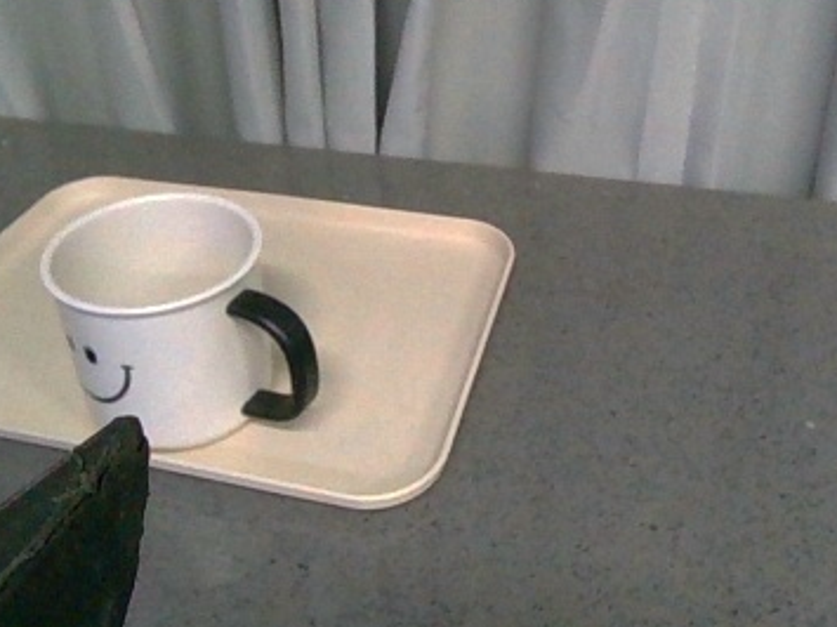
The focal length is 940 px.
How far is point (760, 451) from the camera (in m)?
0.427
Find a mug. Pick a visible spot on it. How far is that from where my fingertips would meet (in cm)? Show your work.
Where the fingertips would meet: pixel (534, 451), depth ≈ 10.0 cm
Mug: pixel (147, 276), depth ≈ 45.2 cm
Ahead = object depth − fingertip depth = 45.2 − 10.0 = 35.2 cm
Right of the fingertips ≈ -15.9 cm
Down from the fingertips ≈ -0.5 cm
Total distance = √(ahead² + right² + down²) = √(35.2² + (-15.9)² + (-0.5)²) = 38.6 cm
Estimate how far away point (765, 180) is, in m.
0.635
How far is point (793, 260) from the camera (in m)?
0.559
